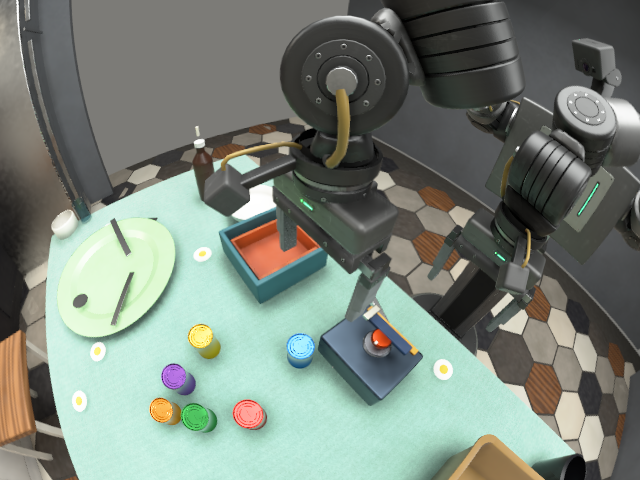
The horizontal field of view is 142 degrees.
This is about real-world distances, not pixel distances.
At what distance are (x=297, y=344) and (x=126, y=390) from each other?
1.344ft

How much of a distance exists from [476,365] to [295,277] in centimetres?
50.8

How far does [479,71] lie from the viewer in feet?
0.314

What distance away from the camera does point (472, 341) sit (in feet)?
3.537

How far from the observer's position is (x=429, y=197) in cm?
238.8

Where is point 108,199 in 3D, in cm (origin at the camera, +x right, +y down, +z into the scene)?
(-213.2, -40.8, 196.9)

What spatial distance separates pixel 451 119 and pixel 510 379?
99.43 inches

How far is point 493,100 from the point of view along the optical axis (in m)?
0.104

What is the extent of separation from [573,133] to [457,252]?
6.425ft

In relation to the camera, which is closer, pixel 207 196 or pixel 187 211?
pixel 207 196

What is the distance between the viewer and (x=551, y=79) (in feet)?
4.287

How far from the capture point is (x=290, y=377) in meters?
0.476

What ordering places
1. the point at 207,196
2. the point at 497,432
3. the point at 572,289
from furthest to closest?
the point at 572,289 → the point at 497,432 → the point at 207,196

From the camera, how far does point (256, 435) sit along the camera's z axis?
38.1cm

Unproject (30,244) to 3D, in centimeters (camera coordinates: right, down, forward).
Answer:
(-240.0, 3.7, 115.8)

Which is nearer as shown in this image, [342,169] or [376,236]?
[342,169]

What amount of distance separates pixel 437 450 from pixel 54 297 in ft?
3.611

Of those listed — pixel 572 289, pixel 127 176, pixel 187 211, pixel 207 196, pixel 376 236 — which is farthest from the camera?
pixel 127 176

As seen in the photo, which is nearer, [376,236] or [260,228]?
[376,236]

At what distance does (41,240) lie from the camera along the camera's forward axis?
1.237m

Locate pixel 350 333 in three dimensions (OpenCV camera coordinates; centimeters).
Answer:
(5.9, 18.1, 47.7)

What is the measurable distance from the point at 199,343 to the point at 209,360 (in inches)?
2.66

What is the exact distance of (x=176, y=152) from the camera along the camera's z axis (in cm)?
265.1
